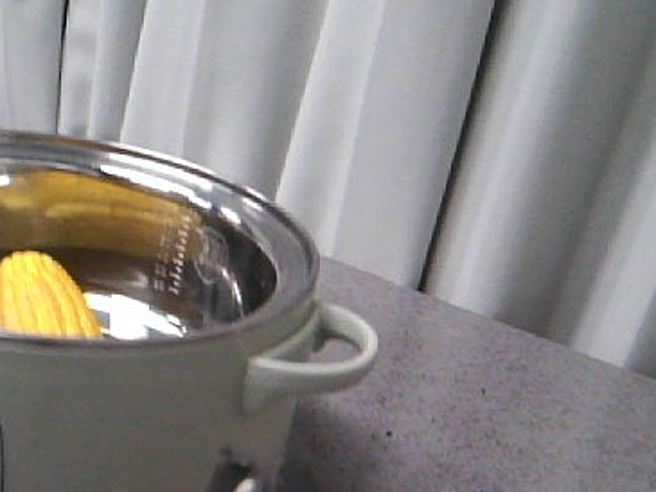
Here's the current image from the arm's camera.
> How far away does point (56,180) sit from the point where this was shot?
0.487 metres.
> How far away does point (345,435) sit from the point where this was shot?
0.523 metres.
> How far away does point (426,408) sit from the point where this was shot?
0.575 metres.
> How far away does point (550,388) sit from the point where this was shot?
0.642 metres.
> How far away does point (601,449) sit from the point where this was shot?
0.577 metres.
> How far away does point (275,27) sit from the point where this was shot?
0.767 metres.
